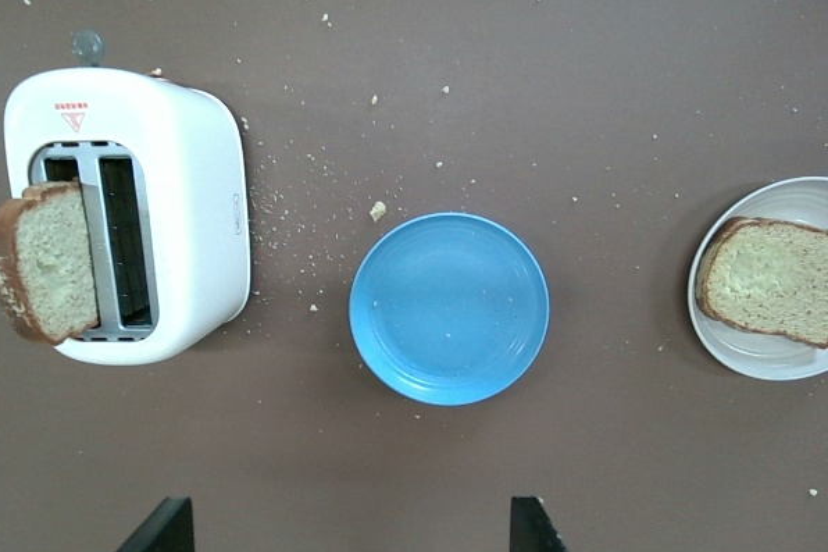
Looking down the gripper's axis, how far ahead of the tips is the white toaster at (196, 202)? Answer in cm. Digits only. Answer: 26.5
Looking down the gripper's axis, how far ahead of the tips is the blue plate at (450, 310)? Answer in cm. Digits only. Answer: 39.4
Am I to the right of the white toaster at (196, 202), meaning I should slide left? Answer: Yep
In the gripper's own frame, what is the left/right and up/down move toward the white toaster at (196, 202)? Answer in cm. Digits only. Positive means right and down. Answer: (-13.9, -11.9)
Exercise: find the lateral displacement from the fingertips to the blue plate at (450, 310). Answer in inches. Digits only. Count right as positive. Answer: +2.9
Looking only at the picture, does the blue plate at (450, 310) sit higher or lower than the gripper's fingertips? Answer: Higher
